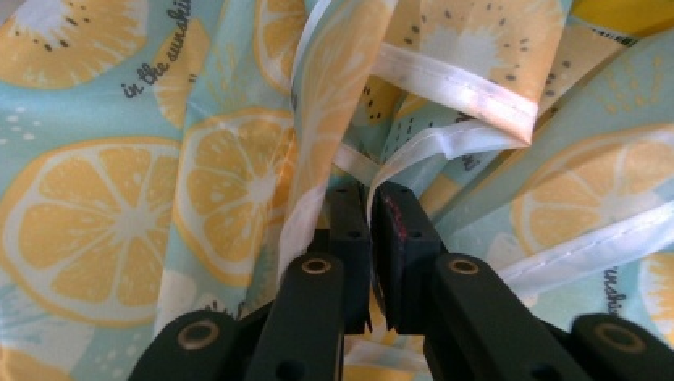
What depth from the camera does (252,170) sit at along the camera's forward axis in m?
0.140

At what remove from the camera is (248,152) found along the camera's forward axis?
140 millimetres

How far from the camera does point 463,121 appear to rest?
0.103 m

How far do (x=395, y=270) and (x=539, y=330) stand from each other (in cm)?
3.2

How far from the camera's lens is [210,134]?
0.446ft

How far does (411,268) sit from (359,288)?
0.013m

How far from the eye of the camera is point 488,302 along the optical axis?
62 mm

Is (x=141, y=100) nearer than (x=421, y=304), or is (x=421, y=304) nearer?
(x=421, y=304)

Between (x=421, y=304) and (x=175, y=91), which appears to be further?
(x=175, y=91)

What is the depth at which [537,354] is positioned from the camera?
51 mm

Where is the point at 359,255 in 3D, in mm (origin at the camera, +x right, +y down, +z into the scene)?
(5, 15, 81)

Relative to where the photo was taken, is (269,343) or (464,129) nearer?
(269,343)

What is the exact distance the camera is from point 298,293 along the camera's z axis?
0.064 metres

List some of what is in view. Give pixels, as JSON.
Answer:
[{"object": "cloth", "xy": [113, 199]}]

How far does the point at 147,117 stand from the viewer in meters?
0.135

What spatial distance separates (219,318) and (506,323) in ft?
0.158

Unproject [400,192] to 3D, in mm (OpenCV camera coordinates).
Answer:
(19, 1, 107)
